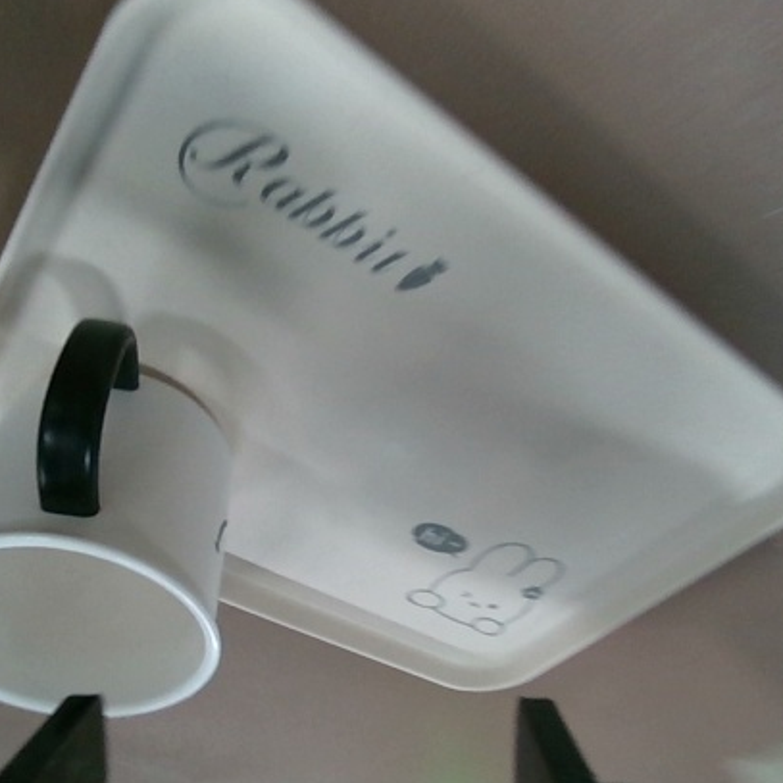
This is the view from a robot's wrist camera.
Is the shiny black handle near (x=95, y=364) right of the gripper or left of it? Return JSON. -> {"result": "left"}
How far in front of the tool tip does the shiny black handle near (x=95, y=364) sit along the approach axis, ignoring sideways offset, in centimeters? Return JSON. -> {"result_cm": 4.7}
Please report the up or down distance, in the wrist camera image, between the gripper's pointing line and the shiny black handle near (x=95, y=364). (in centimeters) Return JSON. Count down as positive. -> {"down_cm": -8.5}
